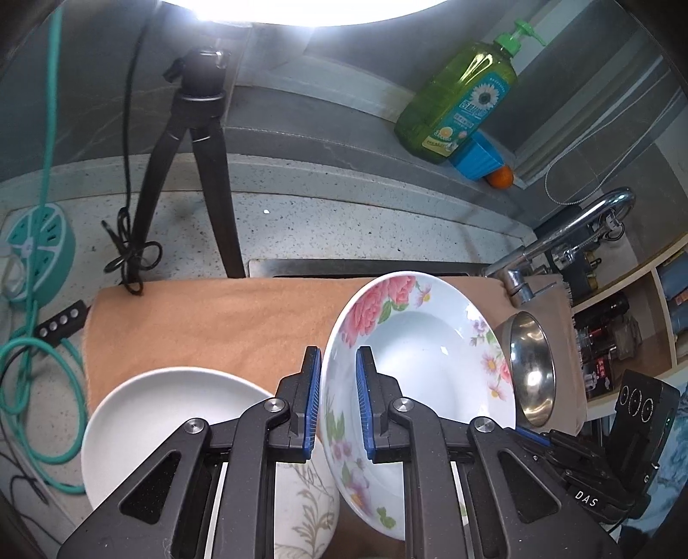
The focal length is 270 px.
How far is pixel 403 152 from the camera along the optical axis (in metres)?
0.337

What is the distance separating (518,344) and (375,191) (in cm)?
28.5

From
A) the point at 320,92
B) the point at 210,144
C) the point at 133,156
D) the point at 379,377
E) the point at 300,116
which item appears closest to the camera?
the point at 379,377

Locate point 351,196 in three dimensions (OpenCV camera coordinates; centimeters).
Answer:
(1.6, -12.3, 35.2)

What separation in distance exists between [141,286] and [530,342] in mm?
438

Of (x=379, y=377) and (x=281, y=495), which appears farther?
(x=281, y=495)

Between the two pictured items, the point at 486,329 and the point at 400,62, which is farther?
the point at 400,62

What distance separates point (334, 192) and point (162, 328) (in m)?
0.264

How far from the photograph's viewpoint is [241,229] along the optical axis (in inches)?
10.78

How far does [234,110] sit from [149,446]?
323mm

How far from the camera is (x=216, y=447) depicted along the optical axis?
0.062m

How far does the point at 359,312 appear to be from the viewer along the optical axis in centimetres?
14.6

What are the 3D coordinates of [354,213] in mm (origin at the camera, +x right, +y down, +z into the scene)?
(21, -101, 361)

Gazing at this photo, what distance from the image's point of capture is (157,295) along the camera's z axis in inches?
6.85

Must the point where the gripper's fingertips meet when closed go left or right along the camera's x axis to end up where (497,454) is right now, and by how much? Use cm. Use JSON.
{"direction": "right", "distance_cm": 4.4}

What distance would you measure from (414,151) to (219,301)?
0.326 metres

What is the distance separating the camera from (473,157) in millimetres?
368

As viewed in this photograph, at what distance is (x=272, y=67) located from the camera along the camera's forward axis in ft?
0.821

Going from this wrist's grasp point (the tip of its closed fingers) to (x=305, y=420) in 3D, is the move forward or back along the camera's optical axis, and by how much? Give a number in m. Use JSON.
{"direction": "back", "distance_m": 0.056}

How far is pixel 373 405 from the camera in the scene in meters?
0.079

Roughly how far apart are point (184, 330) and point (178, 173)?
17.9 cm

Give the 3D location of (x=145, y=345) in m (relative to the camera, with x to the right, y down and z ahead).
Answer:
(-0.145, 0.044, 0.154)

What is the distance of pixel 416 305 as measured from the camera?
18.4cm

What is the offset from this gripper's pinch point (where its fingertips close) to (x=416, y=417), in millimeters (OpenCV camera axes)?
(24, 6, -59)

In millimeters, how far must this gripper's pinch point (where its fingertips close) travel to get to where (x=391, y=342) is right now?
54

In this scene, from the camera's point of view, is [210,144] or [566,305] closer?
[210,144]

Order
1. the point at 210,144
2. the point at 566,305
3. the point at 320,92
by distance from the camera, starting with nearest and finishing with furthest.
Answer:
the point at 210,144 → the point at 320,92 → the point at 566,305
